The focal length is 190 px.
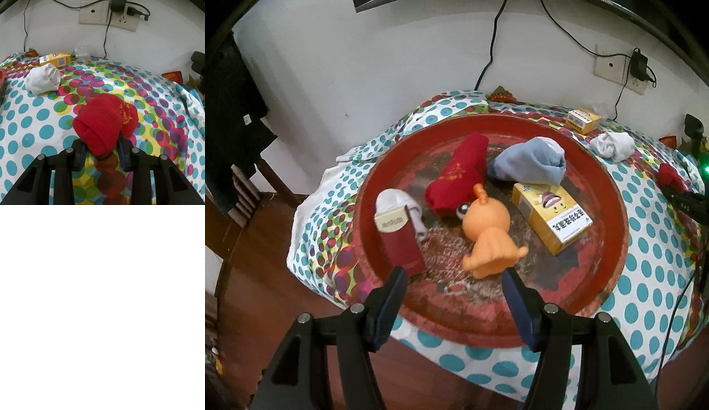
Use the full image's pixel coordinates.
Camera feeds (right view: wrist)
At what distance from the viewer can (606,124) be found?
317 mm

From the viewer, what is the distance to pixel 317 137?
629 millimetres

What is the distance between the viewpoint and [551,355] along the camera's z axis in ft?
0.154

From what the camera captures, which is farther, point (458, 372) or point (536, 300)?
point (458, 372)

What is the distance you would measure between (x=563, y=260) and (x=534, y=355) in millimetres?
101

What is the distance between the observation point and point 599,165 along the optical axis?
203 millimetres

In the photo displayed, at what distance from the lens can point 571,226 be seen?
0.165m

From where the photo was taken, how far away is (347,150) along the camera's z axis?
0.673m

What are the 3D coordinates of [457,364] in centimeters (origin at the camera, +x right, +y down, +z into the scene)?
(0.4, 13.5, 14.0)

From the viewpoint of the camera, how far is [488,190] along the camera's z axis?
24.0 cm

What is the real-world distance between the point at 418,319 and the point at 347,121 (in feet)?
2.262

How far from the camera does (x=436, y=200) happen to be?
0.195 metres

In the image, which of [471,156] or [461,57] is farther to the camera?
[461,57]

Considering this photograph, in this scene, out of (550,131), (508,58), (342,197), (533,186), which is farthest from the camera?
(342,197)

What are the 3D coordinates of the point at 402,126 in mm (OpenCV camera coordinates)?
(-122, -218, 414)

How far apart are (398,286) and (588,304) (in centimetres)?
14.2

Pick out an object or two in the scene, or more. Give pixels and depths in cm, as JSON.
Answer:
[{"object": "round red tray", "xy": [611, 227], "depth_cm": 17.1}]

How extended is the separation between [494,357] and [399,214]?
151 mm
